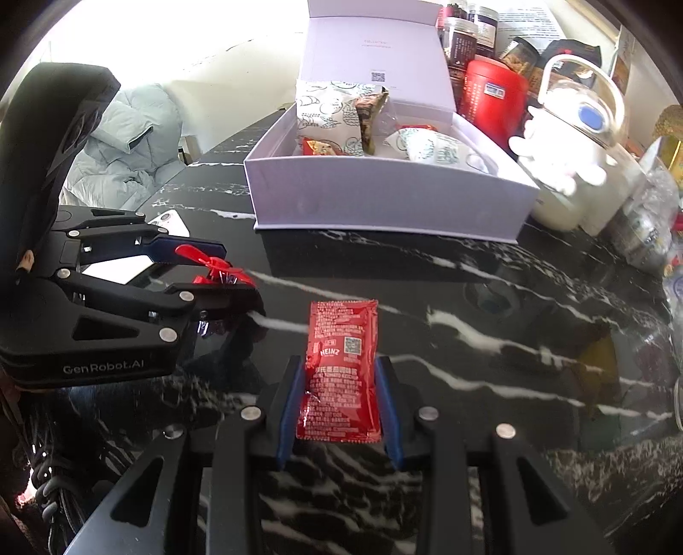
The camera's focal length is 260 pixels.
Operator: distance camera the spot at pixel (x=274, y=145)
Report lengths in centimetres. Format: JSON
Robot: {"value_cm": 21}
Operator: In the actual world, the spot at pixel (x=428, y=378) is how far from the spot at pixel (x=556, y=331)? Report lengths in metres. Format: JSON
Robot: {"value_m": 0.11}
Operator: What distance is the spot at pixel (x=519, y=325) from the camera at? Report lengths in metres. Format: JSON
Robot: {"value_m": 0.14}
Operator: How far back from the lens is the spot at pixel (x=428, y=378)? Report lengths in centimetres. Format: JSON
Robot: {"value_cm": 13}
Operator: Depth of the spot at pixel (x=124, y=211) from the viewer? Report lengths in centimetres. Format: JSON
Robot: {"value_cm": 13}
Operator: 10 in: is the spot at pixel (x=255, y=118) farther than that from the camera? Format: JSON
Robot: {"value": true}
